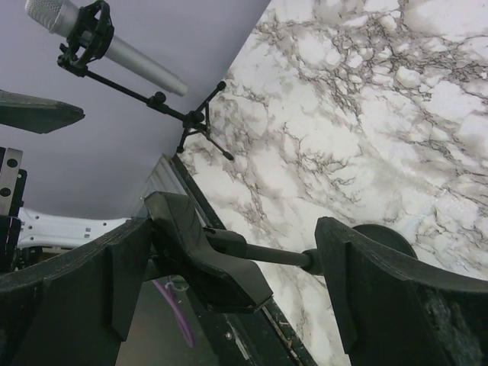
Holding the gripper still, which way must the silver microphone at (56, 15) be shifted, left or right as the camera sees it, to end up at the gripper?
Right
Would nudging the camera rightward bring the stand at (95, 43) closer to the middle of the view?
No
